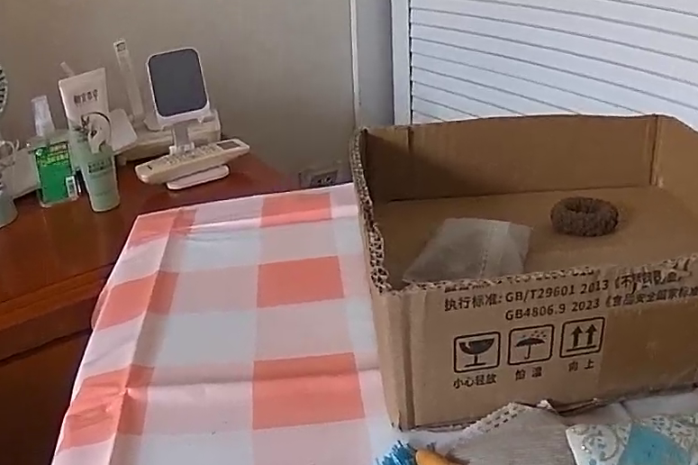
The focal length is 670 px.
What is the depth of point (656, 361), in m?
0.308
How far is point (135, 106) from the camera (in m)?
0.812
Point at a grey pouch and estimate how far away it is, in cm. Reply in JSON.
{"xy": [520, 461], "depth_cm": 27.1}
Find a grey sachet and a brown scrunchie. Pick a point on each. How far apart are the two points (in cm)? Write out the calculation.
Grey sachet: pixel (470, 251), depth ≈ 38.3 cm
Brown scrunchie: pixel (581, 215), depth ≈ 44.0 cm
Offset in the image plane ≈ 8.5 cm
Depth offset = 44.0 − 38.3 = 5.7 cm
Total distance = √(offset in the image plane² + depth offset²) = √(8.5² + 5.7²) = 10.2 cm
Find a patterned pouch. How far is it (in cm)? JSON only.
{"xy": [646, 452], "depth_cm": 24.0}
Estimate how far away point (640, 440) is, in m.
0.242
